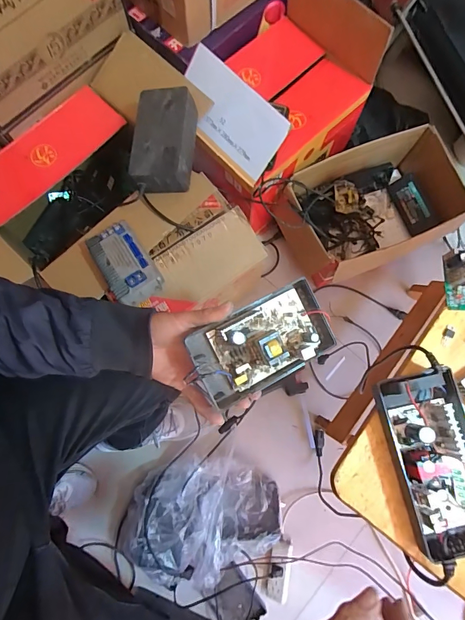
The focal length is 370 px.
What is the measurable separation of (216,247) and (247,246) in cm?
6.1

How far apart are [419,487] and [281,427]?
58.0 cm

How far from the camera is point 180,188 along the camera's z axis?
28.27 inches

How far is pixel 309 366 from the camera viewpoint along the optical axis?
0.98 meters

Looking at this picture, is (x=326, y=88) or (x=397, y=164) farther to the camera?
(x=397, y=164)

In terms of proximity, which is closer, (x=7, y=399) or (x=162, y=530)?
(x=7, y=399)

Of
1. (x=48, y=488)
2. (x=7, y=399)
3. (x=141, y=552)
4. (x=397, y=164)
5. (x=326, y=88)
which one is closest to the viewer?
(x=7, y=399)

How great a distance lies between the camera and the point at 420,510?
1.240 feet

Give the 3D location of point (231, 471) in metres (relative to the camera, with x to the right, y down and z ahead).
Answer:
(-0.002, 0.367, 0.839)

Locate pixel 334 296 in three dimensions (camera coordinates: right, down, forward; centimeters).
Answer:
(28.1, -3.8, 101.9)

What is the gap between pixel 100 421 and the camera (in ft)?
1.66

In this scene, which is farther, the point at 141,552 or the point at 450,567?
the point at 141,552

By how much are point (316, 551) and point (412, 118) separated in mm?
1172

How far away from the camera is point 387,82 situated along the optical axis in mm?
1119

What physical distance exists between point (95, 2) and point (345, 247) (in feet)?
2.48

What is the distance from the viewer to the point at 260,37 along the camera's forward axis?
863 mm

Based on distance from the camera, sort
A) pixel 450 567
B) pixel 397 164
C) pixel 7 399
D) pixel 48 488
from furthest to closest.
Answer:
1. pixel 397 164
2. pixel 48 488
3. pixel 7 399
4. pixel 450 567

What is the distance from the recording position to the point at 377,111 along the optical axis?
1077 millimetres

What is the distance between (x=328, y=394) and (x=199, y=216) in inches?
21.99

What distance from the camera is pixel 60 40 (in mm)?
728

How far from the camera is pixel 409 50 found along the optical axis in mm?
1054

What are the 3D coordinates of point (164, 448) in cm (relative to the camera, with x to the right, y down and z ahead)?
(-17.3, 35.1, 93.8)

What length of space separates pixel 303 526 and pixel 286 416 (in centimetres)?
26.7
